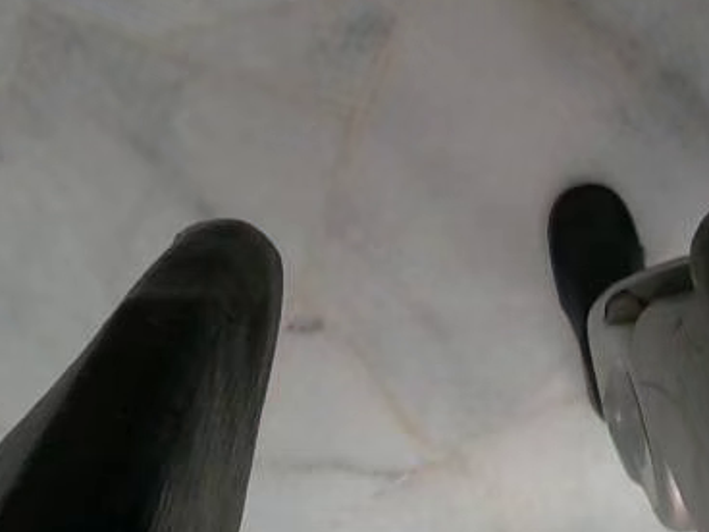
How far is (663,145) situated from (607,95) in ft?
0.193

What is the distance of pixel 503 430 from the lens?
2.124ft

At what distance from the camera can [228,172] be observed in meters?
0.680

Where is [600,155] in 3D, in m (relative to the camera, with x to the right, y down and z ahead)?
(0.194, -0.087, 0.600)

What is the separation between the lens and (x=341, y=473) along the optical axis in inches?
27.22

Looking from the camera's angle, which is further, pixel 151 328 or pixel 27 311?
pixel 27 311

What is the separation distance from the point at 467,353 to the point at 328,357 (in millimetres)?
119

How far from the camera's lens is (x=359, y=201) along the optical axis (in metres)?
0.656

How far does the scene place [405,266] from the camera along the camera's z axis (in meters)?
0.653

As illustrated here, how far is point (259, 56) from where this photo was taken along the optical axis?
26.00 inches

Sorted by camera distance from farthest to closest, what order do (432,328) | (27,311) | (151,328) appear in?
(27,311) → (432,328) → (151,328)

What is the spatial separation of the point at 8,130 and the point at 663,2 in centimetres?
57.6

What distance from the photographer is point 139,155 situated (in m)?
0.699

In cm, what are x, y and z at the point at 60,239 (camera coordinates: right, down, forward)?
(-25.9, -2.4, 72.9)

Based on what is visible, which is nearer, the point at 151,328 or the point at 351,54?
the point at 151,328

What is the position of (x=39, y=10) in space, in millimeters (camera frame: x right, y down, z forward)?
(-278, -227, 715)

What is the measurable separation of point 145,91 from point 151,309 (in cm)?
65.5

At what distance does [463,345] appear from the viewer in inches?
25.49

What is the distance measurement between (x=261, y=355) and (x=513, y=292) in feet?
1.822

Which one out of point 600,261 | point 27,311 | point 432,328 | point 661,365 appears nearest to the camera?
point 661,365

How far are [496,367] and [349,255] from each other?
6.01 inches

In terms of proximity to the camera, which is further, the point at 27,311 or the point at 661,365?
the point at 27,311

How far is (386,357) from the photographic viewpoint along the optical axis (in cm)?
66.8
